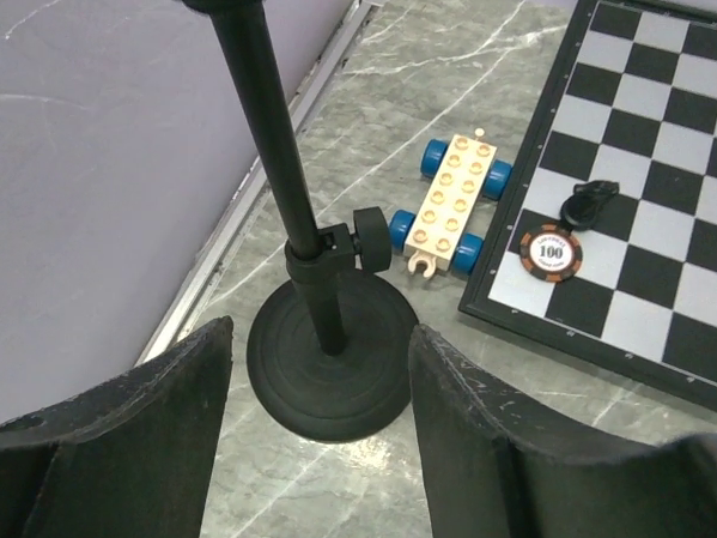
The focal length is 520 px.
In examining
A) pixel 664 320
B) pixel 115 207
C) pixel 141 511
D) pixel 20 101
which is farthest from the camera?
pixel 664 320

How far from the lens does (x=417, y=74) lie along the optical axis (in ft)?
1.435

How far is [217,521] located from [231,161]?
0.258 meters

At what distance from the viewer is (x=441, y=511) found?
0.101 metres

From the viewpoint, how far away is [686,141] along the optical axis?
1.222ft

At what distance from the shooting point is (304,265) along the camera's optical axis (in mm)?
209

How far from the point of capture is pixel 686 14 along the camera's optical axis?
42.0 centimetres

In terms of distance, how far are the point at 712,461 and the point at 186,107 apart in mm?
345

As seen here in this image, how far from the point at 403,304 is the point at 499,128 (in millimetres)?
170

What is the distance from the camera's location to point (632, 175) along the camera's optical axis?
1.192 feet

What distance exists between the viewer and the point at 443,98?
1.396 feet

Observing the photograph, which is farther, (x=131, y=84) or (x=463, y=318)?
(x=463, y=318)

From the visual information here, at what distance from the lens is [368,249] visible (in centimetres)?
21.4

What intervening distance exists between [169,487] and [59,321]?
0.783 ft

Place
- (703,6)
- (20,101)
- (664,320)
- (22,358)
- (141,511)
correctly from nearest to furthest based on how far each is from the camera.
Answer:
(141,511) < (20,101) < (22,358) < (664,320) < (703,6)

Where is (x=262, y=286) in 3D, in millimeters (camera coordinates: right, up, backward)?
(-68, -13, -365)

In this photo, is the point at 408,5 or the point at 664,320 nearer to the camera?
the point at 664,320

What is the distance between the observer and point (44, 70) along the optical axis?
0.739 ft

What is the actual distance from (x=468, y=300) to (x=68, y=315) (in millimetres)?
243

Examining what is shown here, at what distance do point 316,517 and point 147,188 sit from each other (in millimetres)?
226

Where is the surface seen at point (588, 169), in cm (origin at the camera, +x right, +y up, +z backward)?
(16.1, 7.0, -36.7)

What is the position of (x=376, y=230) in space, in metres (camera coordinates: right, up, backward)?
(0.007, 0.016, -0.213)

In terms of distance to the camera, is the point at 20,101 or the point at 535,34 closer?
the point at 20,101
